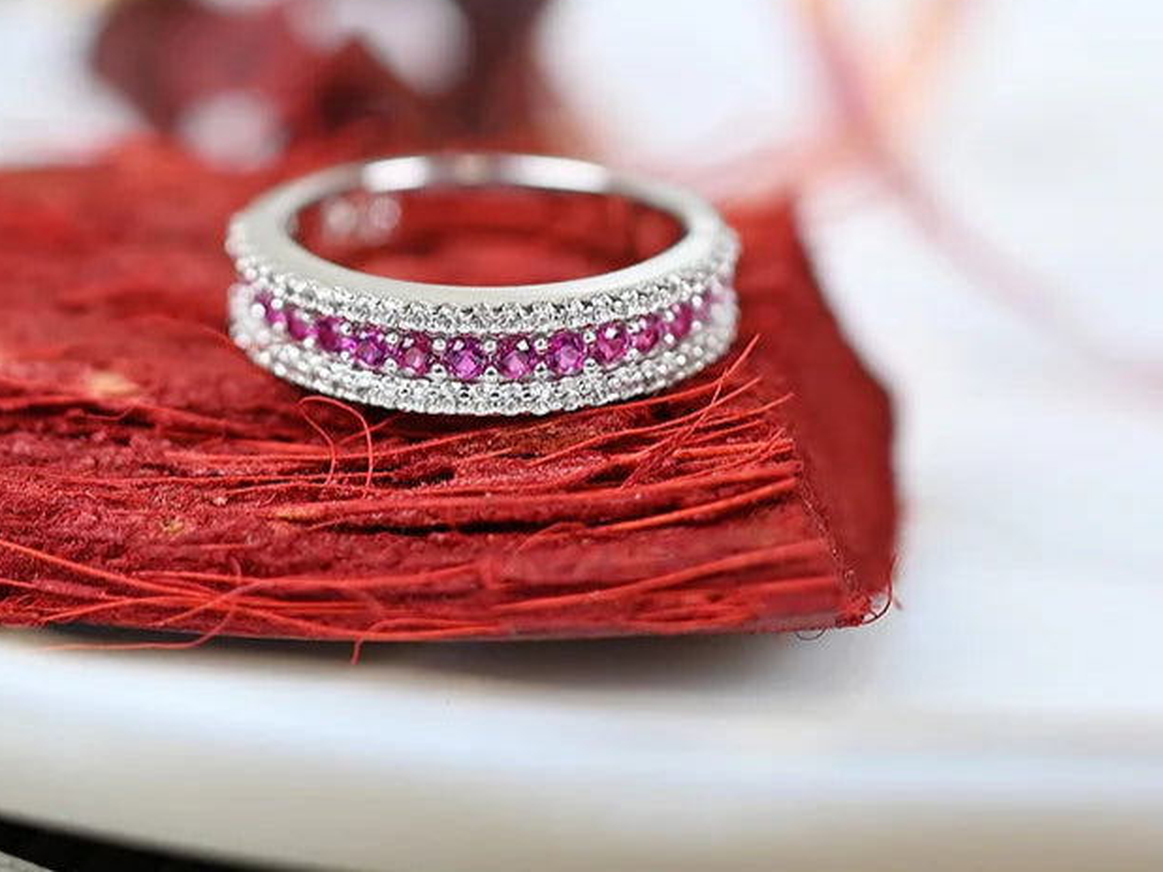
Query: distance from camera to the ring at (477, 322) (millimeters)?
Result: 95mm
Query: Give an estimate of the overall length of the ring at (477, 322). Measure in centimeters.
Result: 2.1cm
